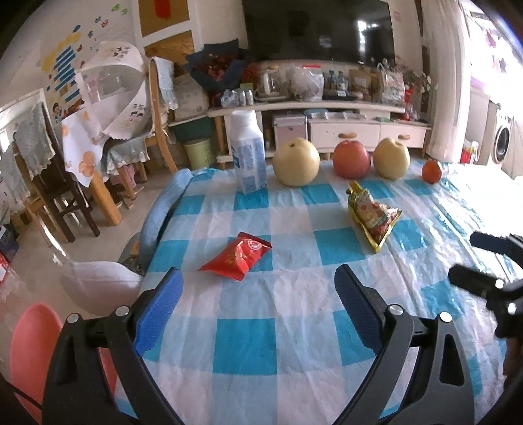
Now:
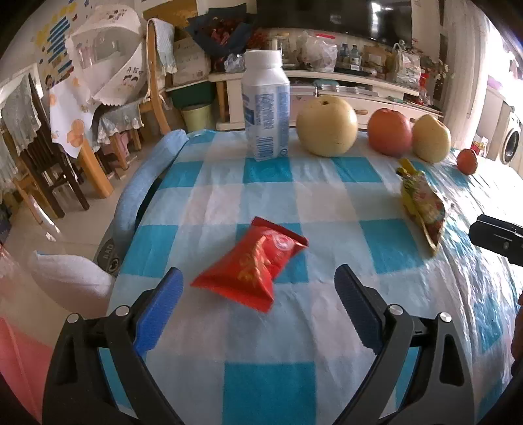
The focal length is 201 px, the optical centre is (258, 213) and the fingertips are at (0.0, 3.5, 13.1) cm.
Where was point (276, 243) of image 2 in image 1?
[250, 245]
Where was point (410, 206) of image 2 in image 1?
[355, 216]
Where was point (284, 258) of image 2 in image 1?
[256, 254]
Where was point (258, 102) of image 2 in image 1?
[240, 151]
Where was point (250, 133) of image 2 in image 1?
[238, 173]
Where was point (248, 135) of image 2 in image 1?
[236, 174]
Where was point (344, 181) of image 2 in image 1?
[307, 204]
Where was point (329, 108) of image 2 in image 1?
[294, 150]
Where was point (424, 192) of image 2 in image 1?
[365, 204]
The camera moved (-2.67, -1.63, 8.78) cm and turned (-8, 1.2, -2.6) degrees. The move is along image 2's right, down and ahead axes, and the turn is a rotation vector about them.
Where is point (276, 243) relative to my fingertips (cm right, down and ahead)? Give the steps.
Match in image 1: (250, 245)
Lens distortion: small
Without the rotation = (250, 245) rotated by (8, -1.2, 2.6) degrees = (245, 216)
Parallax in x = 245 - 276 = -31 px
Pixels from centre = 245 - 258 = -13 px
Depth = (focal length * move right - pixels from centre * move ahead) / parallax = (201 * (-2.67) - (-13) * 8.78) / (-31) = (-536.67 - (-114.14)) / (-31) = -422.53 / (-31) = 13.6 cm
Right of the camera = (x - centre x) * depth / focal length = (276 - 258) * 13.6 / 201 = 1.2 cm
Down from the camera = (y - centre y) * depth / focal length = (243 - 213) * 13.6 / 201 = 2.0 cm
Offset = (right, down, depth) - fingertips = (1.2, 2.0, 13.6) - (0.0, 3.5, 13.1) = (1.2, -1.5, 0.5) cm
If I closed now, would that point be between the fingertips? maybe
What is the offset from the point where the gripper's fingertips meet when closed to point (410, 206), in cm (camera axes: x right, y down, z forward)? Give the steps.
Match in image 1: (355, 216)
Lens distortion: too large to triangulate
Estimated depth: about 15.5 cm
Right of the camera: about 14.8 cm
Down from the camera: about -0.7 cm
Offset = (right, down, depth) - fingertips = (14.8, -0.7, 15.5) - (0.0, 3.5, 13.1) = (14.8, -4.2, 2.4) cm
If I closed now, would that point be between the fingertips? no
